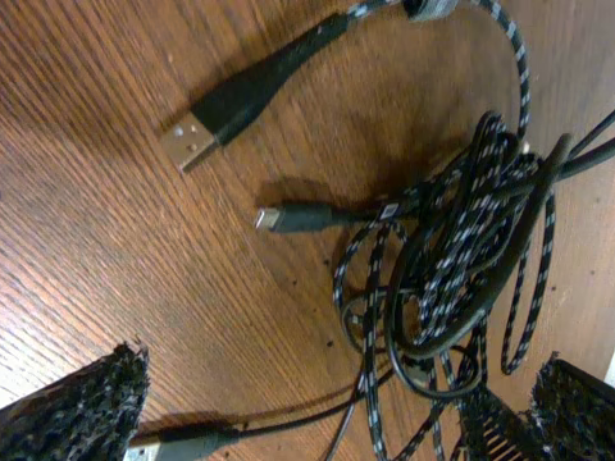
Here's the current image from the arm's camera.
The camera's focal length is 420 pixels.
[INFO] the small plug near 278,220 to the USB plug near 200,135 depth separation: 29mm
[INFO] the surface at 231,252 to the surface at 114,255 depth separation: 24mm
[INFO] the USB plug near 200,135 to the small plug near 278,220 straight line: 45mm
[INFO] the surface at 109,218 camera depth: 131mm
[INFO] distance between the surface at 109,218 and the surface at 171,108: 38mm
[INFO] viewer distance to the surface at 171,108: 127mm
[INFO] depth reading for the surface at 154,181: 134mm
